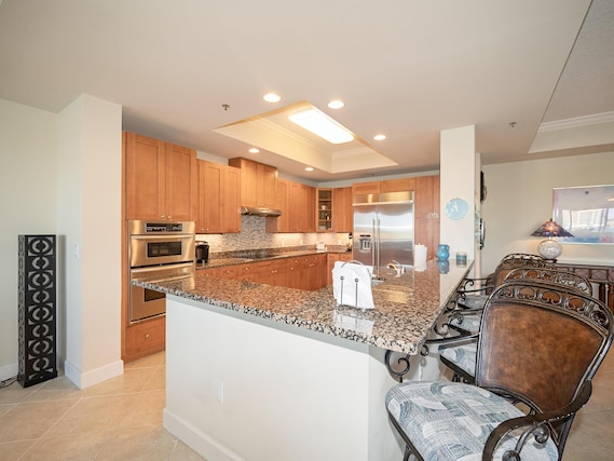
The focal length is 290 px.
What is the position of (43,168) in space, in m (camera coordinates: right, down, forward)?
(-2.50, -0.58, 2.71)

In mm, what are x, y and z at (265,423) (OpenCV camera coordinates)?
(-195, 910, 1361)

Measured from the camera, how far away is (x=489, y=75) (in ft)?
6.91

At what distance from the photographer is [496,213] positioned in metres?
4.80

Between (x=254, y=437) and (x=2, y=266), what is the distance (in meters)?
2.75

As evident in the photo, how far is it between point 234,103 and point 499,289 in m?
2.41

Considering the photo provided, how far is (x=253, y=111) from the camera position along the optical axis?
8.92 ft

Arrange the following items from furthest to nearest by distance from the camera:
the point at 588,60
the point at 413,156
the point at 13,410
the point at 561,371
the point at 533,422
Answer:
the point at 413,156, the point at 588,60, the point at 13,410, the point at 561,371, the point at 533,422

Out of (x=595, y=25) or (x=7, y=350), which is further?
(x=7, y=350)

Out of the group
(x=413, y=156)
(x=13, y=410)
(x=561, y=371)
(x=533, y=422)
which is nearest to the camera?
(x=533, y=422)

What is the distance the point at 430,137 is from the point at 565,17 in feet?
6.44

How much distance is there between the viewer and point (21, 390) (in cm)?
233

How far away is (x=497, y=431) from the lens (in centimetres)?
76

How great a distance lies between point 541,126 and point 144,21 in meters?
4.67

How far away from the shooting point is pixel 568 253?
433 centimetres

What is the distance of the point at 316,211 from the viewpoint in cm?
621

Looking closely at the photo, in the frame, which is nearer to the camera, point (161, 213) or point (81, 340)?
point (81, 340)

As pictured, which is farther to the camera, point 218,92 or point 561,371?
point 218,92

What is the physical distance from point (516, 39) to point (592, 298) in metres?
1.52

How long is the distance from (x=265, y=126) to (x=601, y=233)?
490 cm

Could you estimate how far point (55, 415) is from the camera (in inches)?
80.3

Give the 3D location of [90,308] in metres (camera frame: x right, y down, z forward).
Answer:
(-1.86, 0.66, 2.45)

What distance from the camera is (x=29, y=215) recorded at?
8.61 feet
